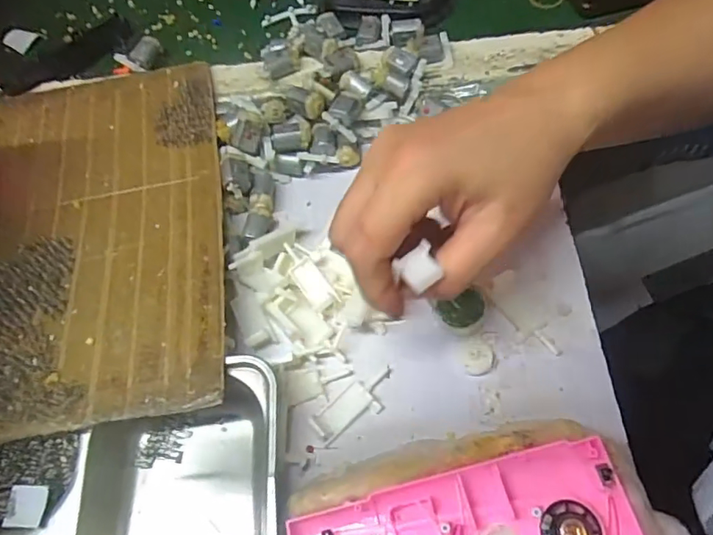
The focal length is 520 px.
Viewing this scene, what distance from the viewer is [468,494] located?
0.267 m

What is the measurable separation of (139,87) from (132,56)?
0.055 metres

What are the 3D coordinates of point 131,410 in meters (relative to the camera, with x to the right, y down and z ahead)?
(-0.122, 0.077, 0.283)

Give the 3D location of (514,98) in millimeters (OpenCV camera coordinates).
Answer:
(71, -77, 237)

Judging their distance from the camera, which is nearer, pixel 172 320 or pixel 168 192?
pixel 172 320

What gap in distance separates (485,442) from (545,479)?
3.4 cm

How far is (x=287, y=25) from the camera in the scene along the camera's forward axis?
0.476 meters

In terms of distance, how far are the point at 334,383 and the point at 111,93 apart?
0.984 ft

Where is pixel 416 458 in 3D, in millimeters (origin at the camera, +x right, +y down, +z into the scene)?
(31, 100, 274)

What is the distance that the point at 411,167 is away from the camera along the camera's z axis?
0.211 m

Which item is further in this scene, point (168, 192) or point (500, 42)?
point (500, 42)

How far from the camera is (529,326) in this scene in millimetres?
337

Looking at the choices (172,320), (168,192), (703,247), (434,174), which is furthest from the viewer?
(703,247)

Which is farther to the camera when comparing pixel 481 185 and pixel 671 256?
pixel 671 256

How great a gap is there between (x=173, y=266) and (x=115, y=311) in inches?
1.74

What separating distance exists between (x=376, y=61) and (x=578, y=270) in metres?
0.233

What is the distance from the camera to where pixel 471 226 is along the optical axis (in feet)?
0.747

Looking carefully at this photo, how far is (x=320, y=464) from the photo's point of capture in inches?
12.18

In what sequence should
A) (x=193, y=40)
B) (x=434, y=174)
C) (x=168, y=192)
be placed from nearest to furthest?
(x=434, y=174), (x=168, y=192), (x=193, y=40)

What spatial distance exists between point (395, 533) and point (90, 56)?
0.462 meters

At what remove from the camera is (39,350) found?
309 millimetres

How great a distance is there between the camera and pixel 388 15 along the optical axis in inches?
17.92

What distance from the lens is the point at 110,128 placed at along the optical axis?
0.407m
